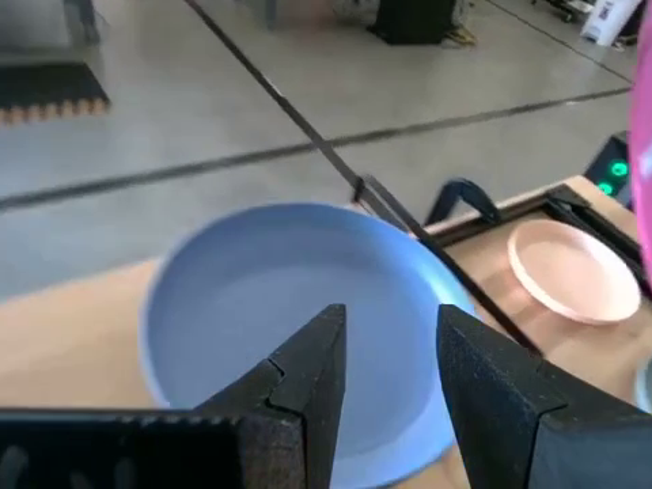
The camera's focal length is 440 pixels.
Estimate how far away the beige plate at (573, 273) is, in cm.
57.5
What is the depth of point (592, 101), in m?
3.82
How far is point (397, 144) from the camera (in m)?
2.54
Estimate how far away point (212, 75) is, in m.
2.63
